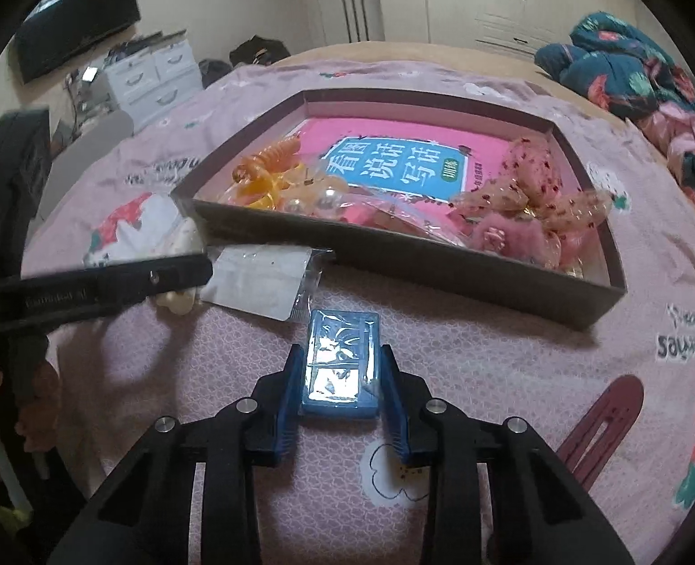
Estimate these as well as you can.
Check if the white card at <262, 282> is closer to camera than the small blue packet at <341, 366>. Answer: No.
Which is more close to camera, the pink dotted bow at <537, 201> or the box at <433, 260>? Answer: The box.
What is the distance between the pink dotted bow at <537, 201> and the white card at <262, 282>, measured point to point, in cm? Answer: Roughly 17.5 centimeters.
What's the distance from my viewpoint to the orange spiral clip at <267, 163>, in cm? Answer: Roughly 19.0 centimeters.
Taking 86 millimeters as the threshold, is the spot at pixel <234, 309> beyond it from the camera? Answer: Yes.
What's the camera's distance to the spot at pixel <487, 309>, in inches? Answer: Roughly 5.1 inches.
